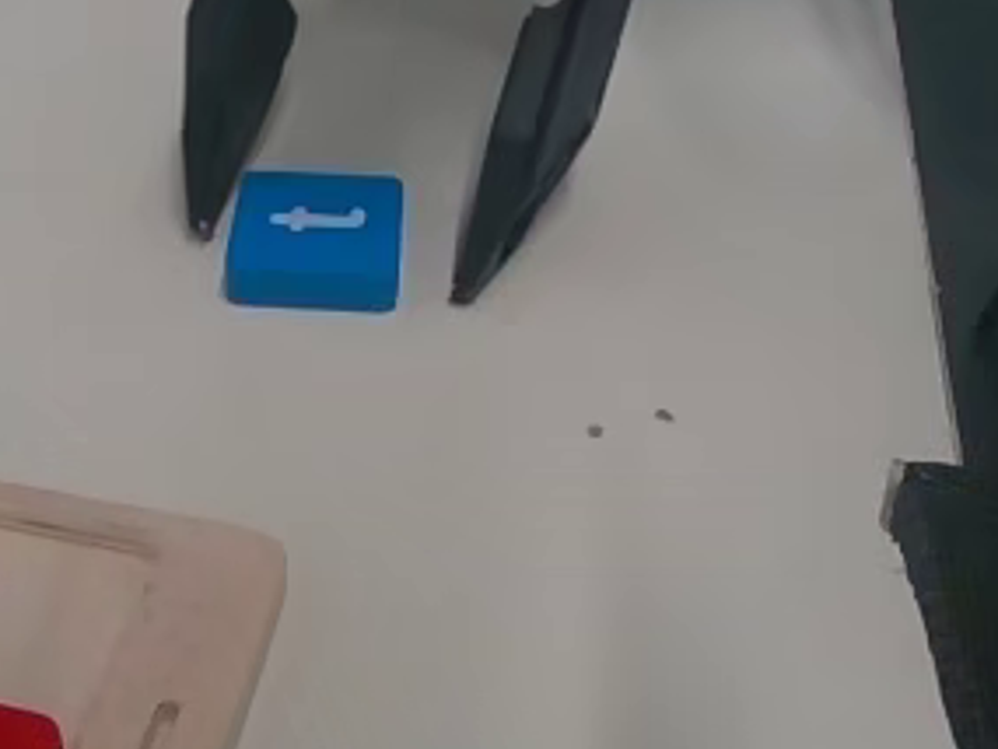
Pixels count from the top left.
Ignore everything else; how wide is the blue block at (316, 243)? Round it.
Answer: roughly 3 centimeters
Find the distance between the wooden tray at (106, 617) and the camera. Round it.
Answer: 19 centimeters.
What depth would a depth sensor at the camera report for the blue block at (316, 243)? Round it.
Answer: Its depth is about 25 centimeters.
